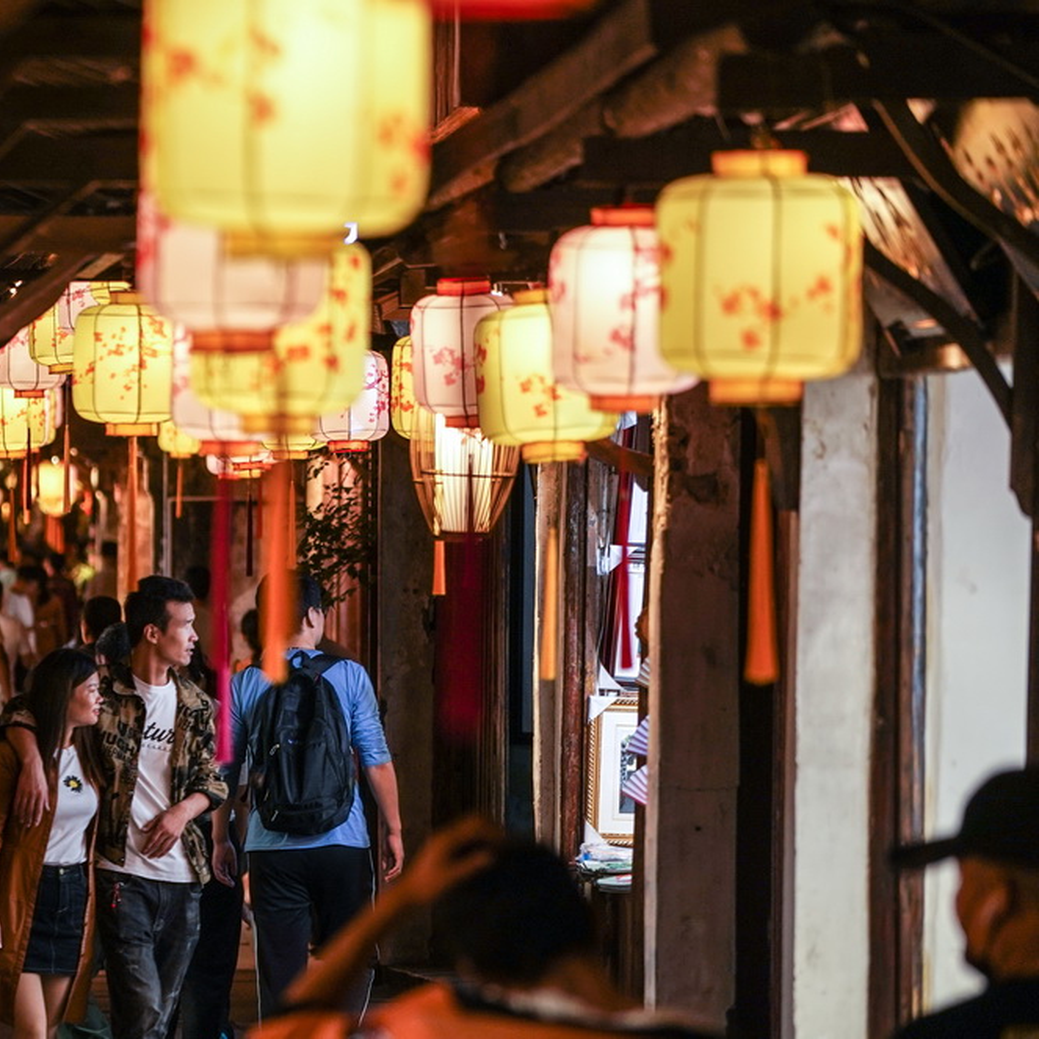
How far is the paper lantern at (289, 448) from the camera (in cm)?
2087.5
